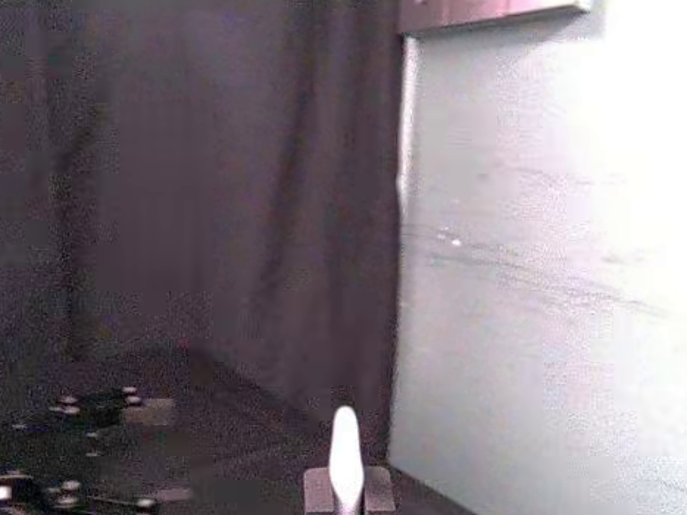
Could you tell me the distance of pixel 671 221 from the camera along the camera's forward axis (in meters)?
0.657

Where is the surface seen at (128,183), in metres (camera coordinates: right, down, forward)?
(-0.292, -0.101, 0.771)

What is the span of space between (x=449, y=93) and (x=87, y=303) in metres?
0.593

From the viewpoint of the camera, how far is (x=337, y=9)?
838 millimetres

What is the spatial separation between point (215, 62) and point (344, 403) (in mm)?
561

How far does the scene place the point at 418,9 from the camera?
2.710ft

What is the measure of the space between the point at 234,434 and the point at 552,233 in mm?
464

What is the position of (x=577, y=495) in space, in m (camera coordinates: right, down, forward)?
(0.301, 0.307, 0.757)

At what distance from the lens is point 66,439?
0.347 meters

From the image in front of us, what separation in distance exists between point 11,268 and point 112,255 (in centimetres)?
12.8

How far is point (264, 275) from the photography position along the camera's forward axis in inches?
34.99

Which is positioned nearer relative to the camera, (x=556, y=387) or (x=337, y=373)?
(x=556, y=387)

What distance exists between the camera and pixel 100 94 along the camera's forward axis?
724 millimetres

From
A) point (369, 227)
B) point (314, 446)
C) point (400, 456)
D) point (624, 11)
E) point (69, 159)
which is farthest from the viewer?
point (400, 456)

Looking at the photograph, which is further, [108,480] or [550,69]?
[550,69]

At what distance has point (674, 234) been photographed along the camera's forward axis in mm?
655

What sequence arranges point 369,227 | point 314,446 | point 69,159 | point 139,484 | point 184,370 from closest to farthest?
point 139,484 < point 314,446 < point 69,159 < point 184,370 < point 369,227

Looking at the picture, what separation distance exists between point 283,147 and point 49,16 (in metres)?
0.344

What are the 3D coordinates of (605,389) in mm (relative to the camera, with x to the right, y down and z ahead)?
(318, 161, 721)

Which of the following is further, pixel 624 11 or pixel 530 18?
pixel 530 18

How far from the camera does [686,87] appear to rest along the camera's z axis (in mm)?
635

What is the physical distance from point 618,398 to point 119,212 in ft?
2.226

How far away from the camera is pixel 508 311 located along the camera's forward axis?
809 millimetres
